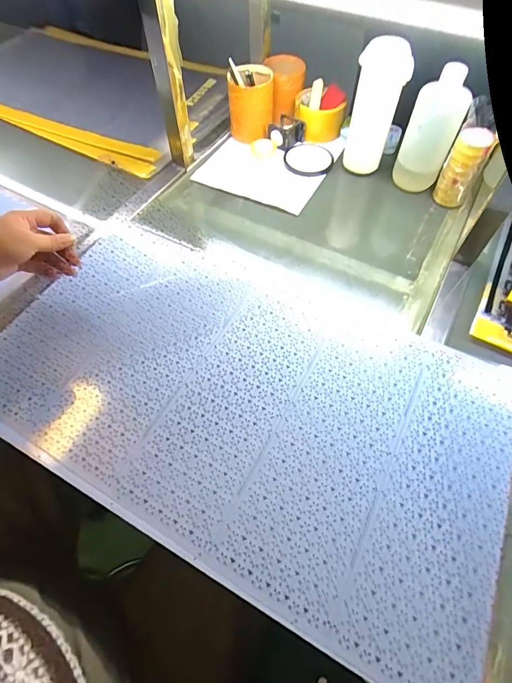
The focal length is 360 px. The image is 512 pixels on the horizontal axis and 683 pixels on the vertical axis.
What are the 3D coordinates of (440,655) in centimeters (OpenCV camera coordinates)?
(15.4, 26.1, 29.7)

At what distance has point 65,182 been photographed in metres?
0.882

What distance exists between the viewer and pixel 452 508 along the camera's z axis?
35.5 centimetres

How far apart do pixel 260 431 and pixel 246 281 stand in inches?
8.32

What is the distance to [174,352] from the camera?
45.3cm

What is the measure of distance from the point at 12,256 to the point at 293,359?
34.3 centimetres

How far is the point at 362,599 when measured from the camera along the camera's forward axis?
1.038 feet

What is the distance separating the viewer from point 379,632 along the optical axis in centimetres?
30.4

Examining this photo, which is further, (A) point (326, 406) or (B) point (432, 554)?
(A) point (326, 406)

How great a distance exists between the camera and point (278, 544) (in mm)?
339

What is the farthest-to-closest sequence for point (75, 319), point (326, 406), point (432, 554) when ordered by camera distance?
point (75, 319) > point (326, 406) > point (432, 554)

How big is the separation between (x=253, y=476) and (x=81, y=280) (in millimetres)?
328

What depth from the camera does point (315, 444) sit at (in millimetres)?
390

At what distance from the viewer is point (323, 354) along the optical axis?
449 mm

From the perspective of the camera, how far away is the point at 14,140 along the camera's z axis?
0.769 m

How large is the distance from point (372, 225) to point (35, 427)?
26.08 inches

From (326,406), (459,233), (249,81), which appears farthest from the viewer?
(249,81)

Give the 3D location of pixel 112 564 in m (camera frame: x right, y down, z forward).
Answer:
(-0.204, 0.316, 0.507)

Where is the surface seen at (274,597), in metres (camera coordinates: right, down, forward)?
(0.017, 0.228, 0.318)

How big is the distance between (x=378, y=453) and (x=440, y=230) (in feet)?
1.254

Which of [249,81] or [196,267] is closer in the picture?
[196,267]

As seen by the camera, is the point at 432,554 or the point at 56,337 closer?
the point at 432,554

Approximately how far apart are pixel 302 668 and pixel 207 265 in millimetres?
759
